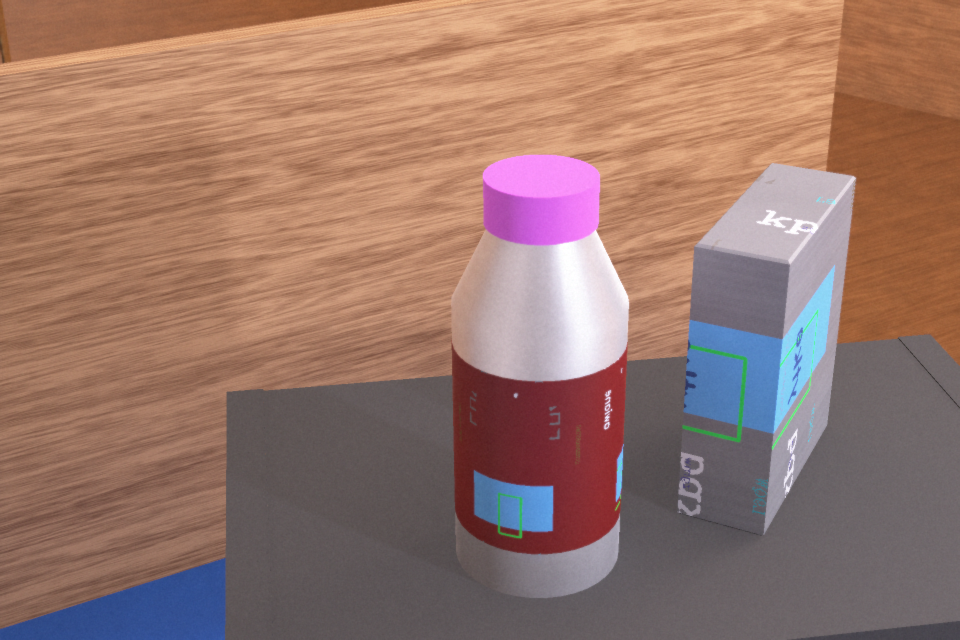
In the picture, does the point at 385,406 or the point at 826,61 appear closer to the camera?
the point at 385,406

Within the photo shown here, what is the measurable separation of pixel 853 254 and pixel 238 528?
8.188 feet

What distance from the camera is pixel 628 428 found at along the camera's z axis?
0.48 metres

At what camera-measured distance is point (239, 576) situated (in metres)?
0.41

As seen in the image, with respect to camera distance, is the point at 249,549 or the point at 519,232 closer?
the point at 519,232

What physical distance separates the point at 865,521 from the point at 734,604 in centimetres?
6.0

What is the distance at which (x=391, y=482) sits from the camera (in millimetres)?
458

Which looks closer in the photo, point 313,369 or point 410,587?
point 410,587

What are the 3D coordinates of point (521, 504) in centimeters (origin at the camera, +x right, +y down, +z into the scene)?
(1.1, 5.0, 39.1)

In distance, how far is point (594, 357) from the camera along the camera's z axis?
37.5 cm

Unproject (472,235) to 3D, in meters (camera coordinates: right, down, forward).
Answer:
(-0.005, -0.052, 0.889)

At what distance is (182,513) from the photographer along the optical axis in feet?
2.84

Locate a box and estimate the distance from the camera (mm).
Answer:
(762,344), 403 mm

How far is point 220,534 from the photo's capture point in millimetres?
885

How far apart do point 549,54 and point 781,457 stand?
480mm

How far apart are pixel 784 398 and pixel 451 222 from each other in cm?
47.9

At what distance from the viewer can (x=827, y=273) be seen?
0.43 m

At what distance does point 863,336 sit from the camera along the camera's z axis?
98.15 inches
